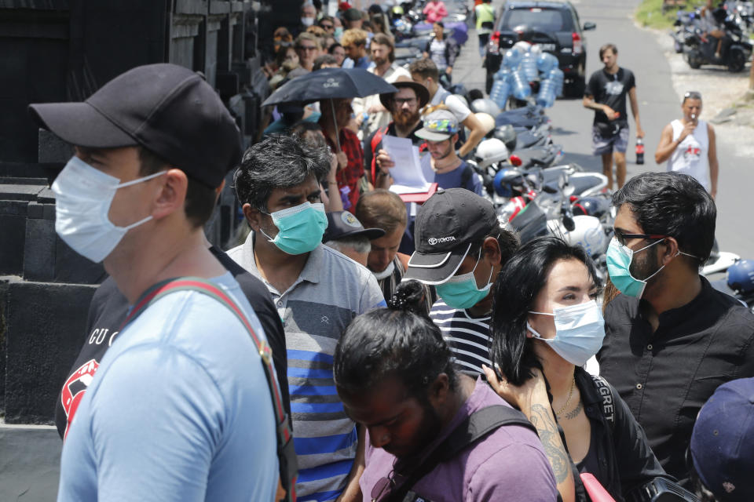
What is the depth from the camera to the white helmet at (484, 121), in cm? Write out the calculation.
Edge pixels: (478, 112), (490, 132)
True size across the view ~ 24.3 cm
Size in pixels = sqrt((490 - 478)**2 + (132 - 112)**2) = 23 px
Focal length ~ 850 px
Distance = focal length * true size / size in pixels = 850 * 24.3 / 23 = 898.0 cm
